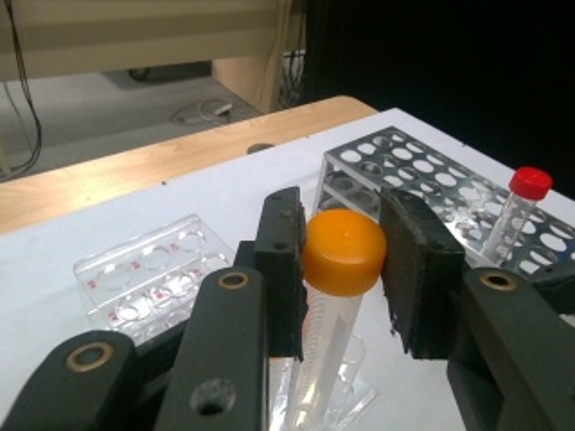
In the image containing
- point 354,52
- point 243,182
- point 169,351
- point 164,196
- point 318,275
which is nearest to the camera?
point 169,351

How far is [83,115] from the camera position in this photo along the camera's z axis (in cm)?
181.9

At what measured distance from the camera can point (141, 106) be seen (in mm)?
1963

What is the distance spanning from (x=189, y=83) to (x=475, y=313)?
7.871 ft

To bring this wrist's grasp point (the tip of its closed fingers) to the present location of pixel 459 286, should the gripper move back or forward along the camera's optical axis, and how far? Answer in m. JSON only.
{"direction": "back", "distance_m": 0.035}

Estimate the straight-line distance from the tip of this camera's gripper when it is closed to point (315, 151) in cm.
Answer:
38.0

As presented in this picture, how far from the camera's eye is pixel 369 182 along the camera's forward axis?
314 millimetres

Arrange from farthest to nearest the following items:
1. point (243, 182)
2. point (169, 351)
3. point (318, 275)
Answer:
point (243, 182)
point (318, 275)
point (169, 351)

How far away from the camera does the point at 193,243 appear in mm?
239

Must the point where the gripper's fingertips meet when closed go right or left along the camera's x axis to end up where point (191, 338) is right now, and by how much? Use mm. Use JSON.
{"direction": "left", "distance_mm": 27}

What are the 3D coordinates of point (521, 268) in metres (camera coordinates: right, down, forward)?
(0.158, 0.036, 0.256)

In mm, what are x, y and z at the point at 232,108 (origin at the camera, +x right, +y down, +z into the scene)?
(-287, -563, 2066)

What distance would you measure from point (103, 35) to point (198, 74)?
102.4cm

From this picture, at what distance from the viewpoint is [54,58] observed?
131.5 centimetres

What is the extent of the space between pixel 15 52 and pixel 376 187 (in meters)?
1.374

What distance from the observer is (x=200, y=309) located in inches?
2.47

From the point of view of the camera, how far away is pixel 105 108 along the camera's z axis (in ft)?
6.217

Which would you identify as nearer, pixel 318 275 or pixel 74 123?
pixel 318 275

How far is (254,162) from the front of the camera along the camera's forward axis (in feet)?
1.459

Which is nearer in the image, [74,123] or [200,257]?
[200,257]

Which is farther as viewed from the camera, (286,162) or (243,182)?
(286,162)

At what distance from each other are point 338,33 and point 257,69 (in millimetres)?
638

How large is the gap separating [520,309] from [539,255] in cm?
25.3

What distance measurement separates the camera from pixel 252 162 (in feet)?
1.458

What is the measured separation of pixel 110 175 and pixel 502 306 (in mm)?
433

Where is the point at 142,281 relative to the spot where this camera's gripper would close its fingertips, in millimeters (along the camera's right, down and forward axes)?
(-92, 34, 104)

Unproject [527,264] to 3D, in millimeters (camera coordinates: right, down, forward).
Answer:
(163, 34, 259)
